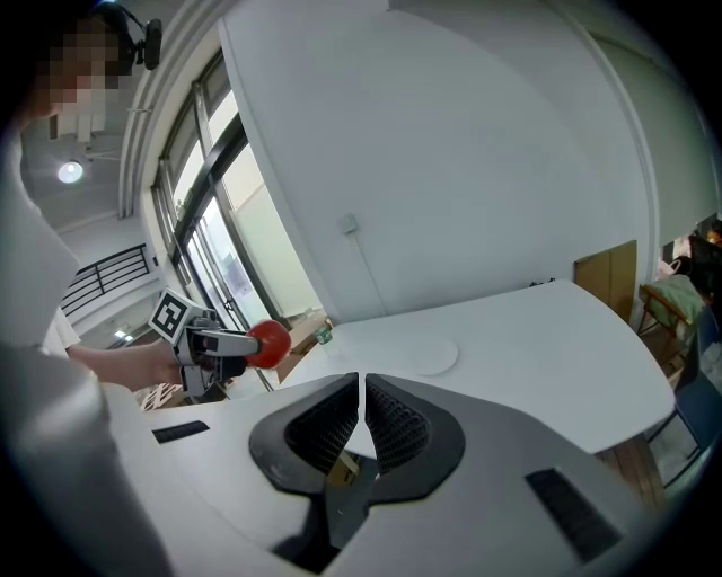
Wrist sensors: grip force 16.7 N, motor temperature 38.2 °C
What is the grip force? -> The grip force is 16.7 N.
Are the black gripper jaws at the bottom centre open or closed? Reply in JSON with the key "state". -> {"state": "closed"}
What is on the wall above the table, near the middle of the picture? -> It is a small white box with a cable running down from it.
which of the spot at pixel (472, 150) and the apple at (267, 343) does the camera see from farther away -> The spot at pixel (472, 150)
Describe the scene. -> A white table stands against a plain white wall in a bright room with tall windows on the left. A person on the left holds a gripper with a round red object in it, and another gripper's dark jaws are in the foreground. Chairs and some clutter can be seen at the far right.
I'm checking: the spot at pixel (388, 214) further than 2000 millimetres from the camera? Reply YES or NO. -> NO
